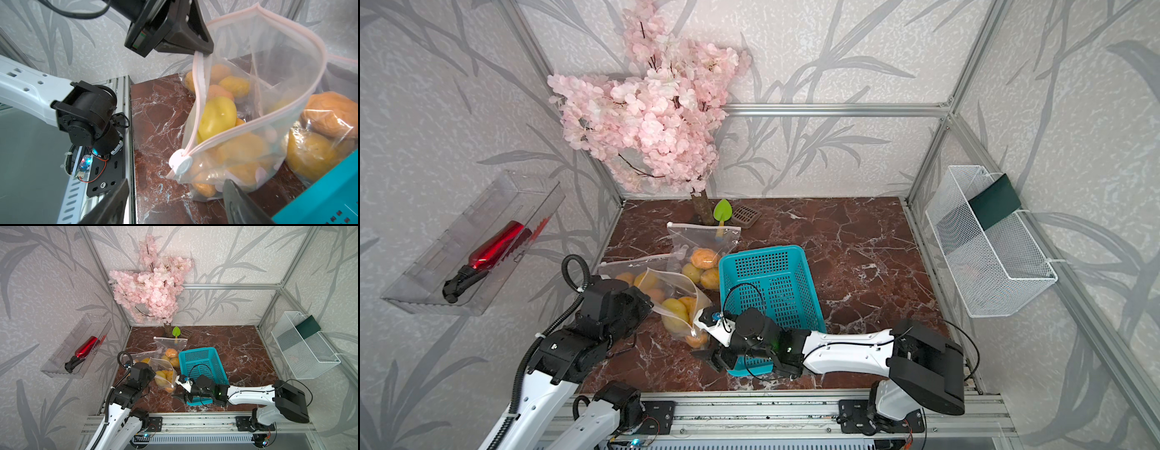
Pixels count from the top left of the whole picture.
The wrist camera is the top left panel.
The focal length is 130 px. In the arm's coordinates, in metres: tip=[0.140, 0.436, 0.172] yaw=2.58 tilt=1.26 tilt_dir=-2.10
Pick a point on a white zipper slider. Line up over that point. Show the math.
White zipper slider: at (180, 163)
Going straight down, the gripper lands at: (186, 220)
Error right in the image ~ 0.003 m
Error up in the image ~ 0.028 m
Image right, in the arm's axes = (cos(yaw), sin(yaw)) = (cos(2.58), sin(2.58)) = (-0.846, 0.533)
Image up, in the arm's axes = (-sin(yaw), cos(yaw)) = (-0.533, -0.846)
Move = error right * image right + error up * image up = 0.003 * (-0.846, 0.533) + 0.028 * (-0.533, -0.846) = (-0.017, -0.022) m
Target = tip + move = (0.140, 0.436) + (-0.017, -0.022) = (0.123, 0.414) m
Length of the move = sqrt((-0.017)**2 + (-0.022)**2) = 0.028 m
Lined up already (within 0.02 m)? 0.028 >= 0.02, so no
